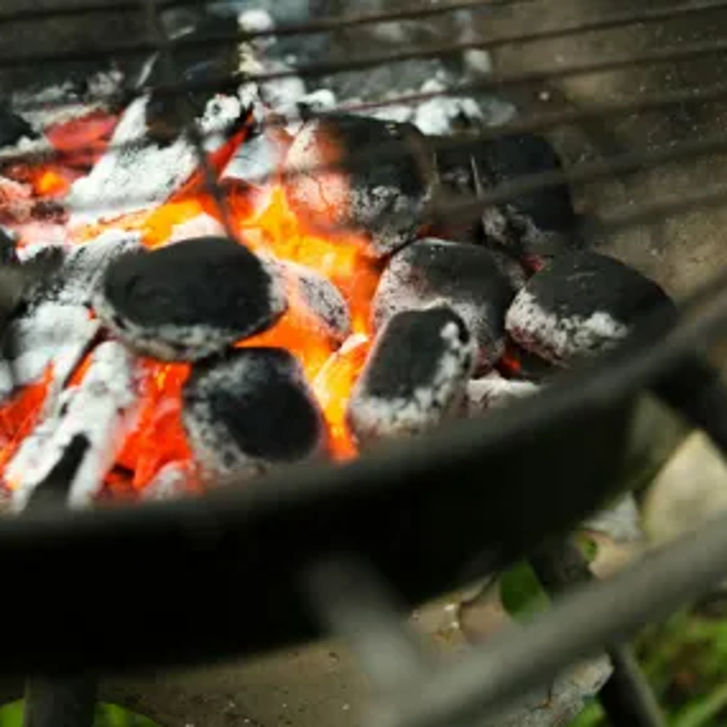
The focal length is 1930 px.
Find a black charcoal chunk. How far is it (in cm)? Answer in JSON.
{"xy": [190, 299], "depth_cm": 57.7}
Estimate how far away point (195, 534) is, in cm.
47.2
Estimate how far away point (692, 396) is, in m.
0.53
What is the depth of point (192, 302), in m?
0.58
